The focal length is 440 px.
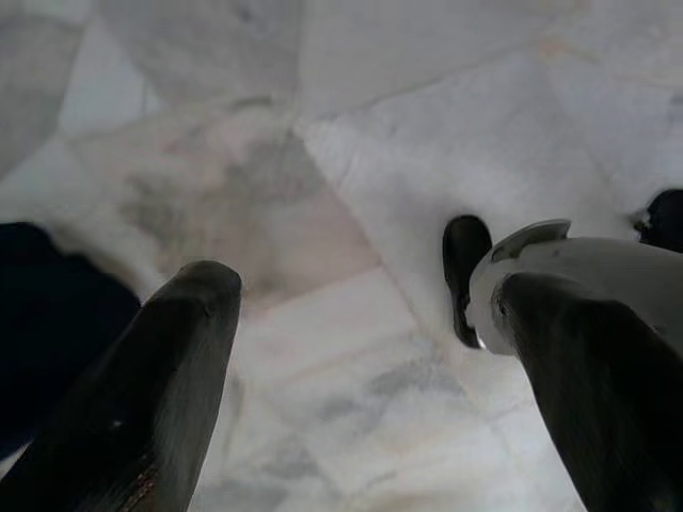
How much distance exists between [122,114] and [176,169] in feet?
0.38

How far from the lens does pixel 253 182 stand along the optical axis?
2.077 feet

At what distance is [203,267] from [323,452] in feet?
2.25

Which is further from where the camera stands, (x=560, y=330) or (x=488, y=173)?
(x=488, y=173)

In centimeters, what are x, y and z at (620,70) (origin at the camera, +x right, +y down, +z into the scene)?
(36.2, -24.0, 55.8)

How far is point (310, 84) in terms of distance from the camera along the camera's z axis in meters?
0.60

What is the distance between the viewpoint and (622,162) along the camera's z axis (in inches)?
22.73

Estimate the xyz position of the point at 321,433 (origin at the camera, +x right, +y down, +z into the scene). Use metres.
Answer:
(-0.035, 0.290, 0.693)

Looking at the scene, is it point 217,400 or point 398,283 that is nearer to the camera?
point 217,400

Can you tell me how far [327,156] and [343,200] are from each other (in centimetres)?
6.6

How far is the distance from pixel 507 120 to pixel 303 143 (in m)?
0.28

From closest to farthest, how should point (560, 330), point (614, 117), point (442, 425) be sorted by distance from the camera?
point (560, 330)
point (614, 117)
point (442, 425)

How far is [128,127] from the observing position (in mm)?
643

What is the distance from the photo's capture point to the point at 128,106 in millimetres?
638

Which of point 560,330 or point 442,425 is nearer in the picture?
point 560,330

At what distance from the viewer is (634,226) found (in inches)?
23.24

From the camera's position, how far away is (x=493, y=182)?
597 mm

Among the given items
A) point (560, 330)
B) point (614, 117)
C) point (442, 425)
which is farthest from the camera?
point (442, 425)

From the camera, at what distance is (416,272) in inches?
24.72

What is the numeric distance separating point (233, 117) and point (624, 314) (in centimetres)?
62.3

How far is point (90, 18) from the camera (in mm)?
624

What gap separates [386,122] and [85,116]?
45.6 cm

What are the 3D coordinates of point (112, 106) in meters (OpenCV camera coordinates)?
(-0.346, -0.222, 0.641)
